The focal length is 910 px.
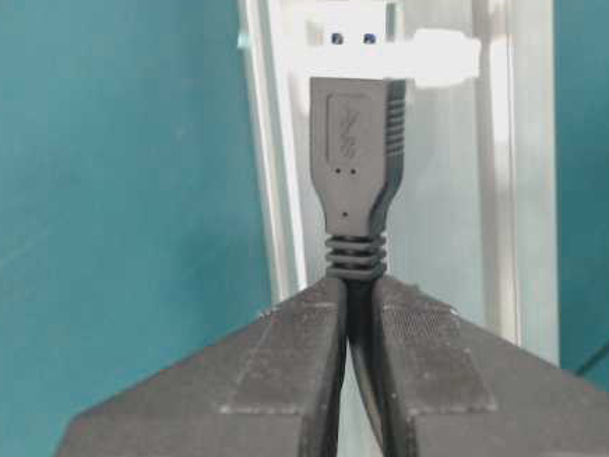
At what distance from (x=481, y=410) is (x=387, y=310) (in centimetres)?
3.8

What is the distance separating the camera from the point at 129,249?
201 mm

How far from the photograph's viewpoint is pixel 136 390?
0.101 m

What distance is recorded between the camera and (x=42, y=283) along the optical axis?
0.648 feet

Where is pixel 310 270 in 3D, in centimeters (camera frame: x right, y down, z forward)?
(0.1, 0.8, 18.4)

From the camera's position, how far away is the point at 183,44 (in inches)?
7.69

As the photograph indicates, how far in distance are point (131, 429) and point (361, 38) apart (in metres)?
0.069

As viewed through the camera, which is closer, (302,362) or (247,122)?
(302,362)

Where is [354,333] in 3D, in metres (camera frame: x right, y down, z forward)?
(0.008, 0.016, 0.142)

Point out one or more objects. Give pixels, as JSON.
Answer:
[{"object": "USB cable", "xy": [358, 153]}]

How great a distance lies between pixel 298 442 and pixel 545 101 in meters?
0.120

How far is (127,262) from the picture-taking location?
202mm

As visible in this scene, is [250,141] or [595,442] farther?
[250,141]

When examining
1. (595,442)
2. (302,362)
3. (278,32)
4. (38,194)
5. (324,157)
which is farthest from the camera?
(38,194)

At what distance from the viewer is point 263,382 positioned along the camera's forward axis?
103mm

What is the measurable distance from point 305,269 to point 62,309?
0.056 meters

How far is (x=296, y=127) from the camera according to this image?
17.7cm

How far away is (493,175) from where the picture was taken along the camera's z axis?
0.193m
